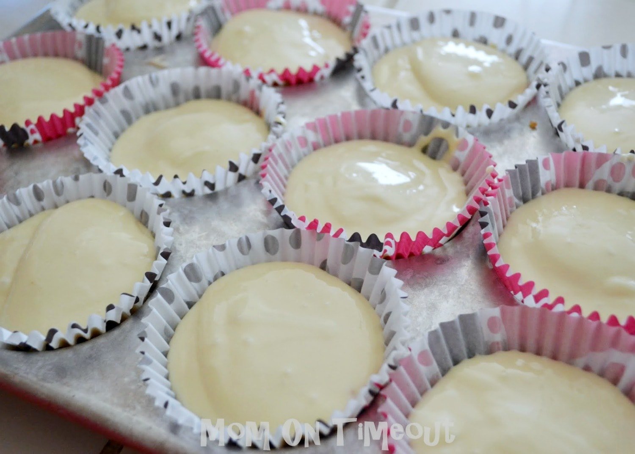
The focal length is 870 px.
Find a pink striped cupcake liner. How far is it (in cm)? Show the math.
Position in the image: (386, 132)
Opposite edges: (264, 162), (495, 177)
Apparent size = √((495 - 264)² + (177 - 162)²) = 231 px
Physical size ≈ 7.1 cm
Depth = focal length · physical size / apparent size = 870 · 7.1 / 231 = 26.7 cm
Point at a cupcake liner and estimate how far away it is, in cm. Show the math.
Position in the image: (265, 251)
Opposite edges: (142, 341), (401, 282)
Apparent size = √((401 - 142)² + (341 - 282)²) = 266 px
Physical size ≈ 7.1 cm
Depth = focal length · physical size / apparent size = 870 · 7.1 / 266 = 23.2 cm
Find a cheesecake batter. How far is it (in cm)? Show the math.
Position in the image: (274, 346)
Opposite edges: (167, 365), (381, 329)
Apparent size = √((381 - 167)² + (365 - 329)²) = 217 px
Physical size ≈ 5.5 cm
Depth = focal length · physical size / apparent size = 870 · 5.5 / 217 = 22.1 cm
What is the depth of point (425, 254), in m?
0.247
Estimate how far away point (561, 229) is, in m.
0.241
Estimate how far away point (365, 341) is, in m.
0.221
